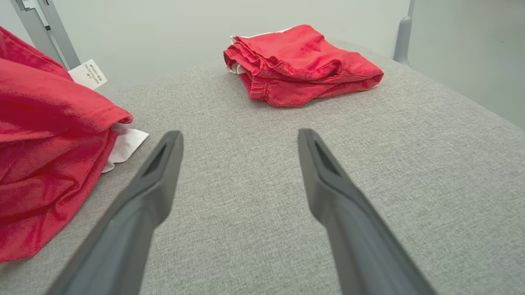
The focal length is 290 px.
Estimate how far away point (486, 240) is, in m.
0.18
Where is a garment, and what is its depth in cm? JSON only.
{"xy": [293, 68], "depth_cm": 29.8}
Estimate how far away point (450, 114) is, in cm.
28.6
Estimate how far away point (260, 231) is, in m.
0.20
